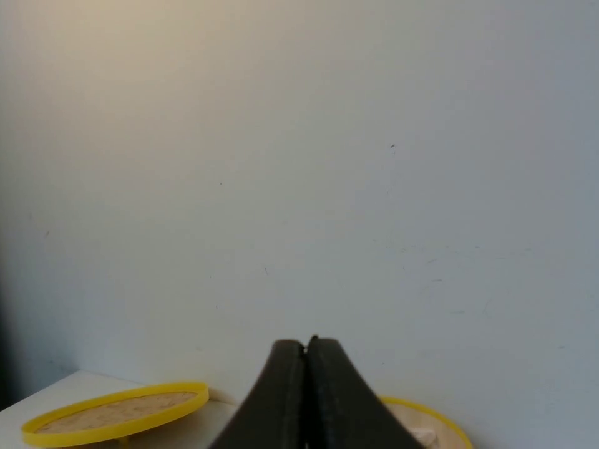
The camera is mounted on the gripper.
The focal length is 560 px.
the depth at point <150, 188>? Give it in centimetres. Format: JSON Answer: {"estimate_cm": 87.1}
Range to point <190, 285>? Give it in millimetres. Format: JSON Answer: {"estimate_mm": 880}
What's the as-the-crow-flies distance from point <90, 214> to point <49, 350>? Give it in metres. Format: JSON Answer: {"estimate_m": 0.361}
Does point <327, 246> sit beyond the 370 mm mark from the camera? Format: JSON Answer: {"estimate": true}
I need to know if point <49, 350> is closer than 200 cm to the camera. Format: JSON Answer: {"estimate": true}
